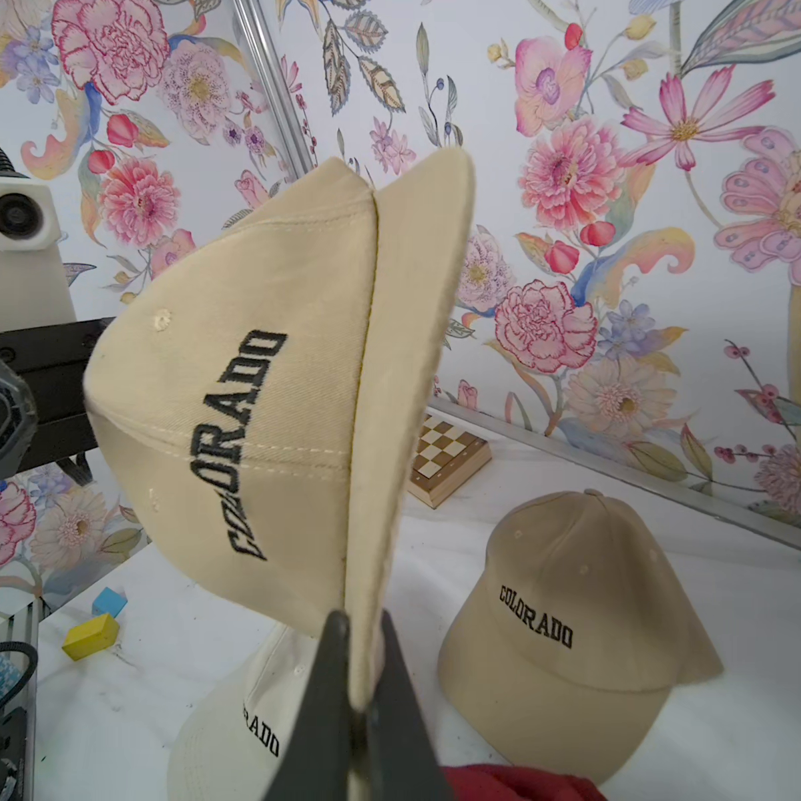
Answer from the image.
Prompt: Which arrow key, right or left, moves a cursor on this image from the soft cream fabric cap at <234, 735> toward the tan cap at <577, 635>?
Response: right

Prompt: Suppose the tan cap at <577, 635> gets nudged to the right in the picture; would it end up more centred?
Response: no

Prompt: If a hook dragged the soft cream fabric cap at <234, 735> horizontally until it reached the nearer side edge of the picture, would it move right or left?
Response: left

